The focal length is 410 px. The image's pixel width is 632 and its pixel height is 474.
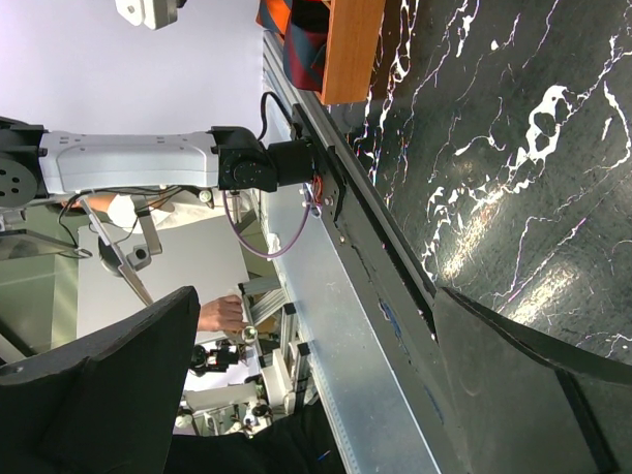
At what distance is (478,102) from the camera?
0.27m

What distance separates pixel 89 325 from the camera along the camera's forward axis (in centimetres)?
220.9

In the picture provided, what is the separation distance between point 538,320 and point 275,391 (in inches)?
39.68

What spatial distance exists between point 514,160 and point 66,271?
13.150 feet

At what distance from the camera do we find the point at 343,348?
25.78 inches

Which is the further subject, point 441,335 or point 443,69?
point 443,69

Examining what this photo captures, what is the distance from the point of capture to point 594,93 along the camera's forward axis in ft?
0.64

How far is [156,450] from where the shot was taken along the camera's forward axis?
11.0 centimetres

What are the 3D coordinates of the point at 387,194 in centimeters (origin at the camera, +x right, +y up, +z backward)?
(7.4, 4.4, -41.9)

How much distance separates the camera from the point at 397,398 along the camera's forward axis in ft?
1.61

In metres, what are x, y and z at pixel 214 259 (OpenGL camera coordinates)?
(-0.628, -0.142, -2.522)

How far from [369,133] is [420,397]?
28.7cm

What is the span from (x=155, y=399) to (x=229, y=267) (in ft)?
8.12

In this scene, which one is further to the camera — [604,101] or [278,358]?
[278,358]

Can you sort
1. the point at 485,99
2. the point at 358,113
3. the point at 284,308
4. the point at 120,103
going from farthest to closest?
the point at 284,308, the point at 120,103, the point at 358,113, the point at 485,99

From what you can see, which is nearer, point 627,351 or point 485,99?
point 627,351

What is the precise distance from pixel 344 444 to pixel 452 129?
0.67m

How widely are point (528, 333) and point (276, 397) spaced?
1.15 m

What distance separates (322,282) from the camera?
2.293ft

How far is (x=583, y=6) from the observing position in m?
0.19

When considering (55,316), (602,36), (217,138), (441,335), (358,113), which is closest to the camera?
(441,335)

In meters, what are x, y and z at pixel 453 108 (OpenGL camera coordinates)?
(0.101, 0.094, -0.296)

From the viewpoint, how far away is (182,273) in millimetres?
2446
